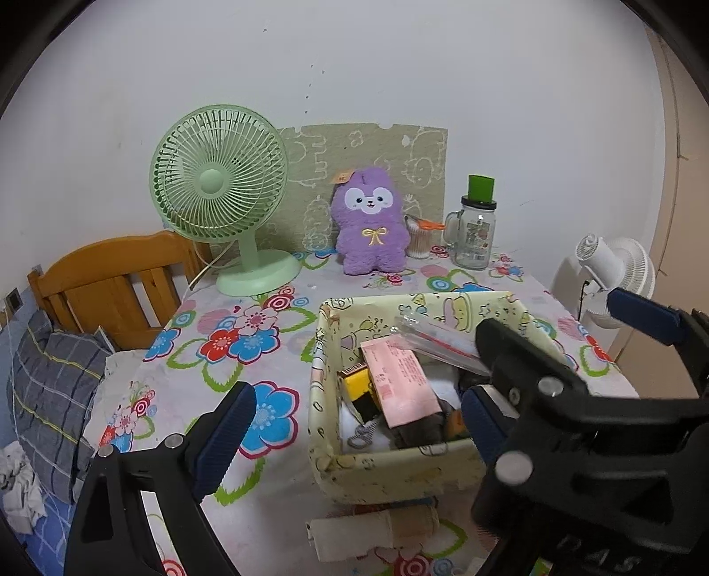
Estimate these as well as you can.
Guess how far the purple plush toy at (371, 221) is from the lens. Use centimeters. The purple plush toy at (371, 221) sits 47.1 cm from the camera.
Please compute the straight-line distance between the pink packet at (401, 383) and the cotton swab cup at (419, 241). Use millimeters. In the real scene, the pink packet at (401, 383) and the cotton swab cup at (419, 241) are separated by 405 mm, point to point.
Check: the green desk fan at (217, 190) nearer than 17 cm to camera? no
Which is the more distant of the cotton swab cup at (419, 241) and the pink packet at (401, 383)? Comparing how far the cotton swab cup at (419, 241) and the pink packet at (401, 383) are from the camera, the farther is the cotton swab cup.
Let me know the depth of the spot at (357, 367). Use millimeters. The distance between the lens and the spot at (357, 367) is 229 mm.
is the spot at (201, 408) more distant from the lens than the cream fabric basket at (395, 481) yes
